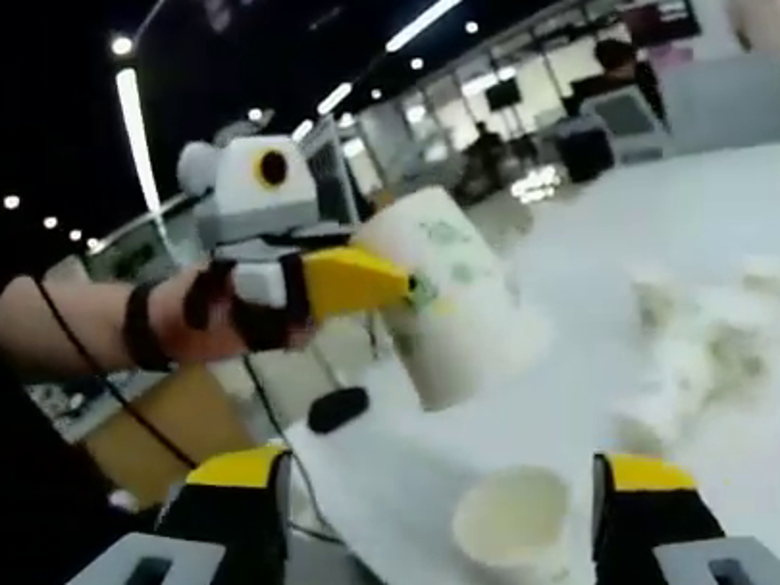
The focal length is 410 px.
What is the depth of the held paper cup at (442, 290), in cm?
16.3
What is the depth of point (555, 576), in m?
0.18
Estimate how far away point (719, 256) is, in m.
0.47
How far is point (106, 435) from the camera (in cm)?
131.2
